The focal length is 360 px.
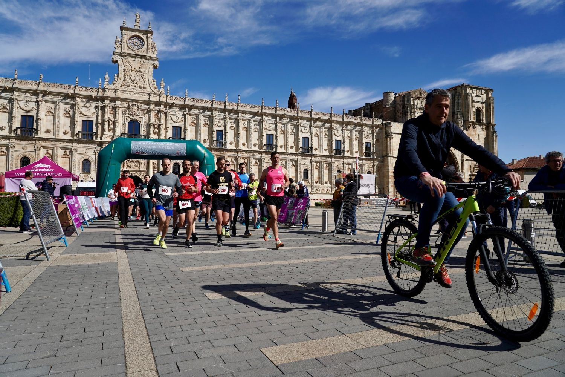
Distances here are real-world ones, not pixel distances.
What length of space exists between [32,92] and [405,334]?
45.1 metres

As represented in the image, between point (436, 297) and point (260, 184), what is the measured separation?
5.36 meters

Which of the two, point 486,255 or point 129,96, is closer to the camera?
point 486,255

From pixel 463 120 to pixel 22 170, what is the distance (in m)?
60.3

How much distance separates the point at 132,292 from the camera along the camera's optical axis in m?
4.18

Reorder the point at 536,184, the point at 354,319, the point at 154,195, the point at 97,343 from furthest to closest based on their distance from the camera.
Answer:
1. the point at 154,195
2. the point at 536,184
3. the point at 354,319
4. the point at 97,343

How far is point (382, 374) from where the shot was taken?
2215 millimetres

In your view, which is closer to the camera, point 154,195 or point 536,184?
point 536,184

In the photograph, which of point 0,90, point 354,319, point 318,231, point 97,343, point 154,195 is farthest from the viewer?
point 0,90

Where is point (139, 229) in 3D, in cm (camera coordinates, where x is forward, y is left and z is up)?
(1263, 496, -142)

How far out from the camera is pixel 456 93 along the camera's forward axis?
60844 millimetres

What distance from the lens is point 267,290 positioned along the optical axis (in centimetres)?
425

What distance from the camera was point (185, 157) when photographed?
2130 cm

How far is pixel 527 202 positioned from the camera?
5555 mm

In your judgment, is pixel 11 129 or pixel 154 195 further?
pixel 11 129

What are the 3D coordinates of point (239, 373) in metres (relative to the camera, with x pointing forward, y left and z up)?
(2.23, 0.26, -1.13)

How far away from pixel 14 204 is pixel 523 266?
49.4 ft

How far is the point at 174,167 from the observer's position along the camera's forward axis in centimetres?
4316

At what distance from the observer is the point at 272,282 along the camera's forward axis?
4672 mm

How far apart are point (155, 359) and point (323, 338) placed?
47.9 inches

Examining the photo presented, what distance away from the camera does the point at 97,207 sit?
58.5ft

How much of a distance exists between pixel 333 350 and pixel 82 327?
2097 millimetres

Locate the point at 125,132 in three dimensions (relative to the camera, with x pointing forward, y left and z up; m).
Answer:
(40.38, 17.44, 6.18)
